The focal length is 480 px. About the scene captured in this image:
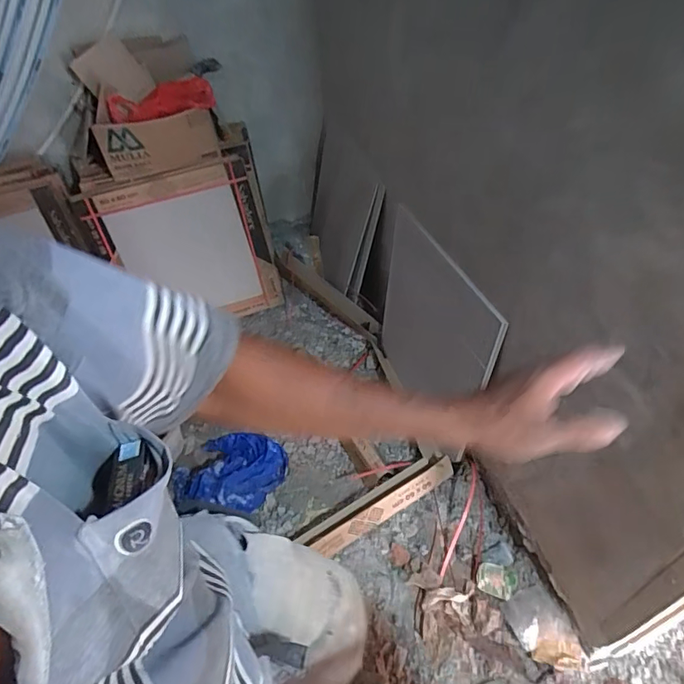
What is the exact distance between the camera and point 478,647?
1.143 m

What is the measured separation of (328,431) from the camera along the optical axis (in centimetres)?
44.3

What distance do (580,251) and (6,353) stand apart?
2.879 ft

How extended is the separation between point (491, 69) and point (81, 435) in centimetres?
92.2

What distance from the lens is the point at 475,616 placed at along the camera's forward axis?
117.9cm

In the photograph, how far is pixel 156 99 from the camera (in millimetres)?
1564

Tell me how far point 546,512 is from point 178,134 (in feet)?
5.146

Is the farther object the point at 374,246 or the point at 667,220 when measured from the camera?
the point at 374,246

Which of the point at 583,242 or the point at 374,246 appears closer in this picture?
the point at 583,242

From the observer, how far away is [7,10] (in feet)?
5.364

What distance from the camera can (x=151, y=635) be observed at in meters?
0.287

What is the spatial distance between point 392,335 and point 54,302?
158.4 centimetres

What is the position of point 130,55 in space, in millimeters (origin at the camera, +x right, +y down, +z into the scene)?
(-730, -990, 1664)

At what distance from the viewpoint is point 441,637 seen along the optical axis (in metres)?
1.164

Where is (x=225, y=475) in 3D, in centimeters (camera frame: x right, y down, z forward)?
(-34.8, 39.9, 144.1)

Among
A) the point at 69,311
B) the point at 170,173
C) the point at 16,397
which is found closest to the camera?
the point at 16,397

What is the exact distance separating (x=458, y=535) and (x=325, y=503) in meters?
0.394

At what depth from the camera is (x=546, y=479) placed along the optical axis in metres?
1.068

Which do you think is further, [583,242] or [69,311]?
[583,242]

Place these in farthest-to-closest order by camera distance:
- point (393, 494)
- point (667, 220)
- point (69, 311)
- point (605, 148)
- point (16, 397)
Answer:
point (393, 494), point (605, 148), point (667, 220), point (69, 311), point (16, 397)

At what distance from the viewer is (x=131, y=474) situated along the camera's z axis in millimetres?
285

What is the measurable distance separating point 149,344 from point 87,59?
177.2 centimetres

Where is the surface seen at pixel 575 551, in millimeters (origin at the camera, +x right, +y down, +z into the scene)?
(512, 457, 1055)
